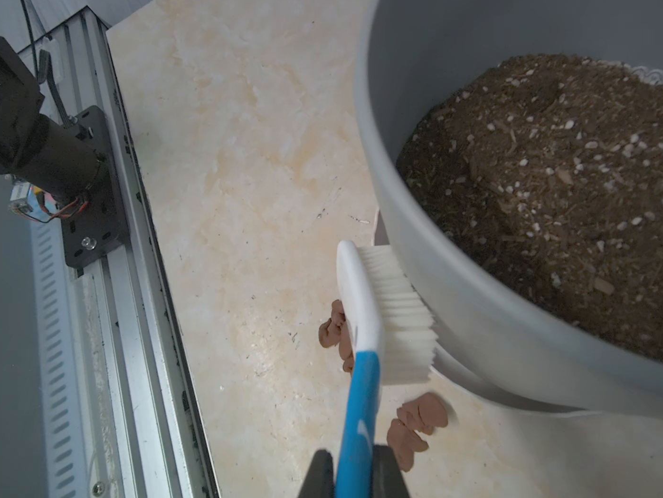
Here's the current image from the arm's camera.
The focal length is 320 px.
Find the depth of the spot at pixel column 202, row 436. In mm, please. 256 mm
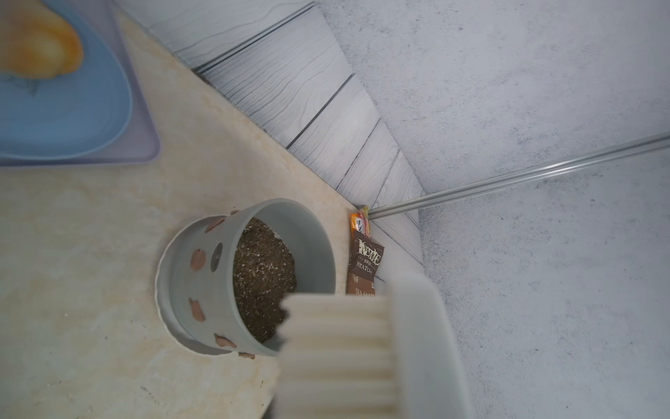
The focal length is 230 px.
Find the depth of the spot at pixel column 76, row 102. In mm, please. 286 mm
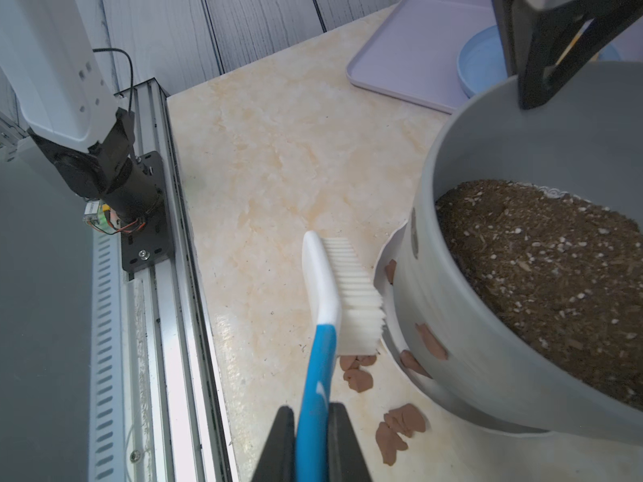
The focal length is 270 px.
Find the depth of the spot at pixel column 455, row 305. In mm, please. 128 mm
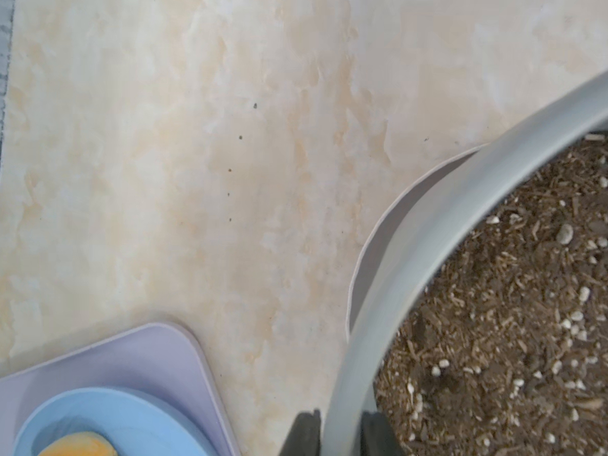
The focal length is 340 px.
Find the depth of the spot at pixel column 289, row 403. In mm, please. 252 mm
